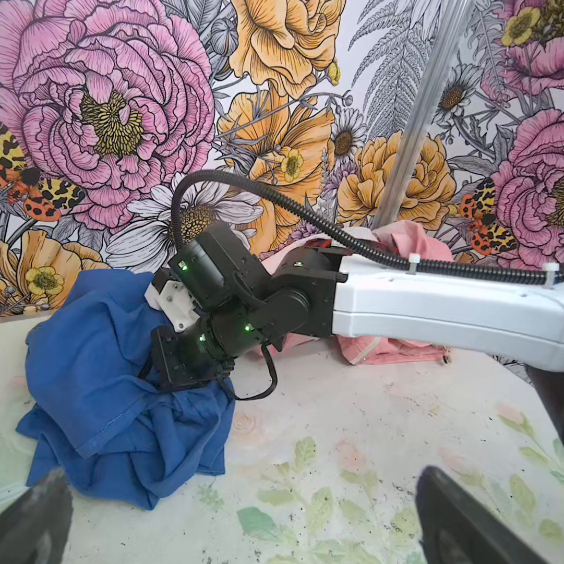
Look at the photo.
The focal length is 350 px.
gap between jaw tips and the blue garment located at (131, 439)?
Straight-line range from the fingertips to the blue garment located at (131, 439): 334 mm.
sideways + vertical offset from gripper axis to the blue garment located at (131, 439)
To center the blue garment located at (131, 439) on the tool axis, the gripper moves 123 mm to the left and 221 mm down.
